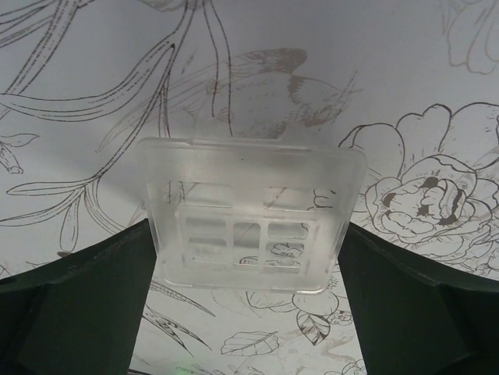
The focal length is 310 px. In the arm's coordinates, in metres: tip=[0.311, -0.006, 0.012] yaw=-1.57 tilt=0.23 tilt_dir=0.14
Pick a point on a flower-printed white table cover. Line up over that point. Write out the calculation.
Flower-printed white table cover: pixel (392, 80)
Going straight down, the gripper lands at: (238, 214)
Offset right in the image ≈ 0.059 m
Offset up in the image ≈ 0.068 m
Image right, in the arm's axes = (cos(yaw), sin(yaw)) = (cos(-1.57), sin(-1.57)) = (0.001, -1.000)
Image up, in the arm's axes = (-sin(yaw), cos(yaw)) = (1.000, 0.001)
Move = offset right × image right + offset up × image up = 0.059 × (0.001, -1.000) + 0.068 × (1.000, 0.001) = (0.068, -0.059) m
New position = tip + move = (0.311, -0.006) + (0.068, -0.059) = (0.379, -0.065) m
Distance to move = √(0.068² + (-0.059)²) = 0.090 m
Lined up before the move (within 0.02 m)? 0.090 ≥ 0.02, so no
